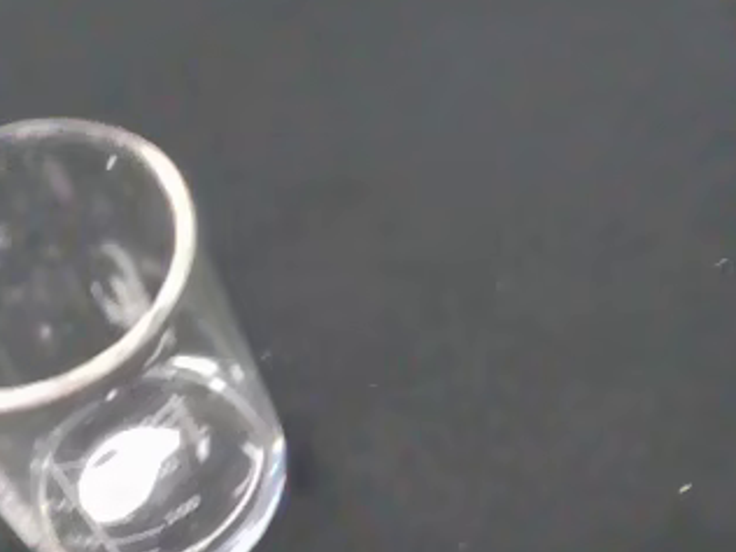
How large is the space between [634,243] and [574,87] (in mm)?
59

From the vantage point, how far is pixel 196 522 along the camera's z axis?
12.36 inches

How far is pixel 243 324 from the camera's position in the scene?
14.81 inches

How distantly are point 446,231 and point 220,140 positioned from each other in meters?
0.077

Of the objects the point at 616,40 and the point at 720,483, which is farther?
the point at 616,40

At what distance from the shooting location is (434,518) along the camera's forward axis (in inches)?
13.16

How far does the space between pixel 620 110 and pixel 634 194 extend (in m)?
0.031

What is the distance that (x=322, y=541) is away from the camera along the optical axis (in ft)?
1.099

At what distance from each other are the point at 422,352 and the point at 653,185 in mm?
80

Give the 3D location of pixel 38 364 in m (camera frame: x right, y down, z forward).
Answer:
(-0.074, 0.020, 0.322)

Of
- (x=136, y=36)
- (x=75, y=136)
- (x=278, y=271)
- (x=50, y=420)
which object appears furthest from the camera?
(x=136, y=36)

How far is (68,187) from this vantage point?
0.974 feet

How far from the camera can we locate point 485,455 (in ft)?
1.123

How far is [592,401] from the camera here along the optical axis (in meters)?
0.347

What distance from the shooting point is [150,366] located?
26.9 cm

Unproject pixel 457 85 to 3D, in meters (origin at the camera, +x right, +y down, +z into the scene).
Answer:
(0.026, -0.056, 0.416)

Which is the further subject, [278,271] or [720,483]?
[278,271]

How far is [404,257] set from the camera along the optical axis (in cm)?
38.2

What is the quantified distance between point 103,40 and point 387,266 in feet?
0.428

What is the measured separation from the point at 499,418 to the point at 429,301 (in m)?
0.040

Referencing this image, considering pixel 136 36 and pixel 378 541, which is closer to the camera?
pixel 378 541

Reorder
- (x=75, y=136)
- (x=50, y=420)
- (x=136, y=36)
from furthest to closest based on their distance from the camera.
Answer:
(x=136, y=36), (x=75, y=136), (x=50, y=420)

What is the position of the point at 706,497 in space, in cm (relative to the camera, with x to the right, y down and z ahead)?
(7.9, 5.2, 32.7)
